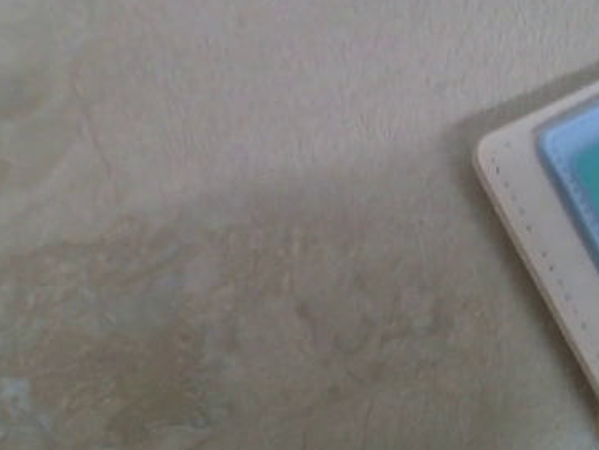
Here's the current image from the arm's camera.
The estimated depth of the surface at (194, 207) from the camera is 13.2 cm.
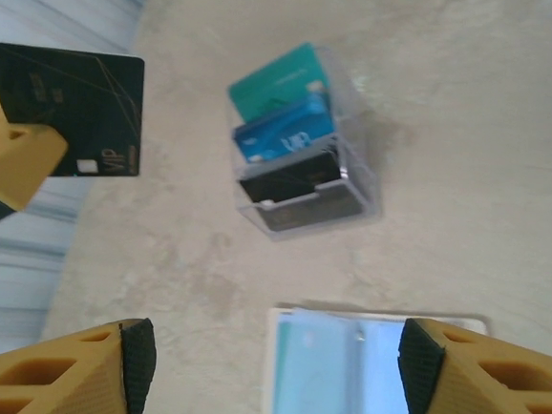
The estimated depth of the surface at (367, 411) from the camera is 24.0 cm.
